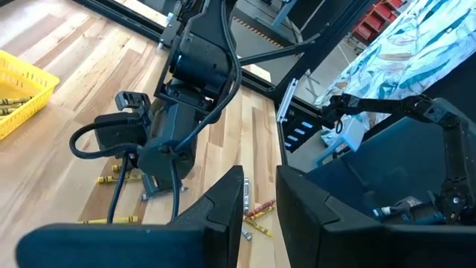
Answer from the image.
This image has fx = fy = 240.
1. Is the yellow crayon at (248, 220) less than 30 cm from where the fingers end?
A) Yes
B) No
B
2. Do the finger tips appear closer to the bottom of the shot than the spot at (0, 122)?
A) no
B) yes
B
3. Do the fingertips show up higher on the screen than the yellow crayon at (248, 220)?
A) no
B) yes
B
